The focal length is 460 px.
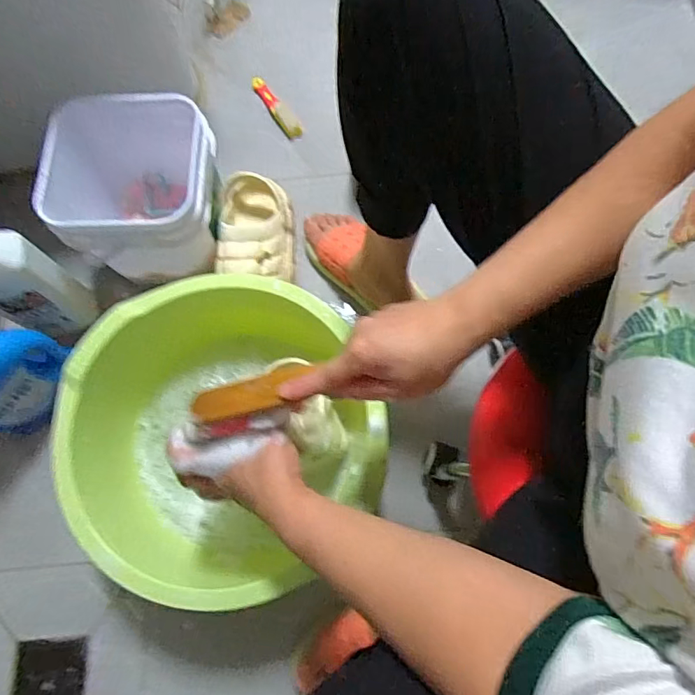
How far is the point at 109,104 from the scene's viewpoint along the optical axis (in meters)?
0.627

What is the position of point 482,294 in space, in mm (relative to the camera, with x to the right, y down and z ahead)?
(96, -38, 329)

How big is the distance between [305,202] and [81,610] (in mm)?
711

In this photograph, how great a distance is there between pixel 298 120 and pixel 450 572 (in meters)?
0.818

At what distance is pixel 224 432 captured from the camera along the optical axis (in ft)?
1.353

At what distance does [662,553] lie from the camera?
177 millimetres

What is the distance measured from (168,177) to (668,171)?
0.683m

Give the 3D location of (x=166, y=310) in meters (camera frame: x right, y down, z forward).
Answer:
(-0.227, -0.046, 0.579)

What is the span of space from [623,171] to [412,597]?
0.984 feet

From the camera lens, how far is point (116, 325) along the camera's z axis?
1.843 feet

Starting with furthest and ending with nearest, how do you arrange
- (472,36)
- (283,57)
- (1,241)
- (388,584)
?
(283,57)
(1,241)
(472,36)
(388,584)

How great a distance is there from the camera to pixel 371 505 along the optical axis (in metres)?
0.491

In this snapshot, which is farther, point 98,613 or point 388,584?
point 98,613

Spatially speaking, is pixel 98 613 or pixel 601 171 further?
pixel 98 613

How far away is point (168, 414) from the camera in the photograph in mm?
660

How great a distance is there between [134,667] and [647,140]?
0.798m

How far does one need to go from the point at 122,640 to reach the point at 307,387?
520mm

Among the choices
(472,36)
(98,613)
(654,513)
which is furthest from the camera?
(98,613)

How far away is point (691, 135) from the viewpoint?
0.890ft

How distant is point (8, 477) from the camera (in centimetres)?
71.9

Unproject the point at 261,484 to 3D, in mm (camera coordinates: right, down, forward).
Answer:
(-73, 116, 390)

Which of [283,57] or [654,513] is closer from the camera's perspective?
[654,513]

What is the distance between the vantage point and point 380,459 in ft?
1.665
